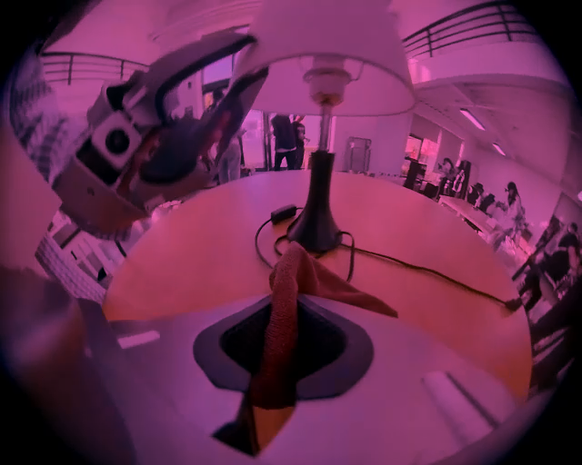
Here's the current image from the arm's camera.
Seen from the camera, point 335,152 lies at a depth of 302.9 cm.
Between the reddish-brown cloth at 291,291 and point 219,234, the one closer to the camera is the reddish-brown cloth at 291,291.
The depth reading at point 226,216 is 28.3 cm.
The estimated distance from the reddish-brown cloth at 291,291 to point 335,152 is 368.5 cm.
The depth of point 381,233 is 22.0 cm.
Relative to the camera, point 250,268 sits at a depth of 16.8 cm.
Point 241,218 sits 27.5 cm from the camera.
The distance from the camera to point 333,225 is 19.5 cm.
